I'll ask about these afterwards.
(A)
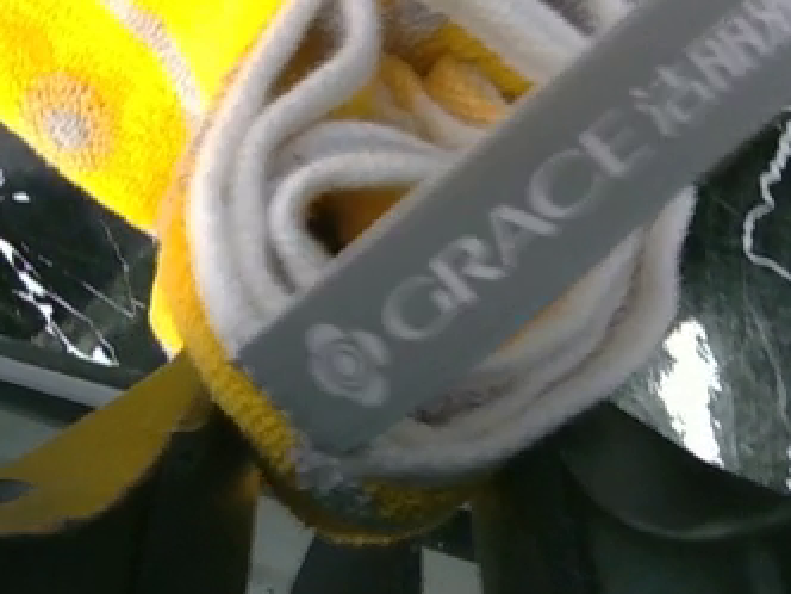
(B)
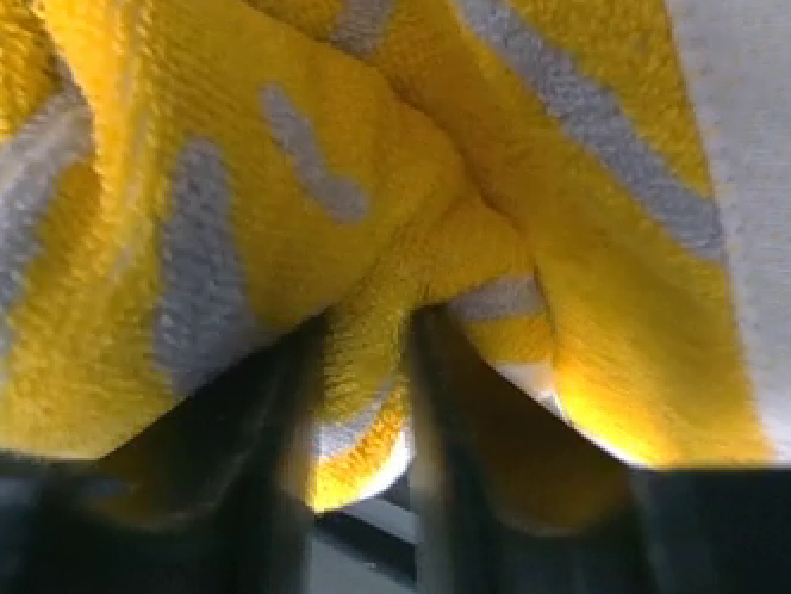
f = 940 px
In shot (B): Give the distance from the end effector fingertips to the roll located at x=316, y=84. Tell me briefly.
Roughly 60 mm.
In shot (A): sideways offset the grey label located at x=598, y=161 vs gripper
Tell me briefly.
Close to 23 mm to the right.
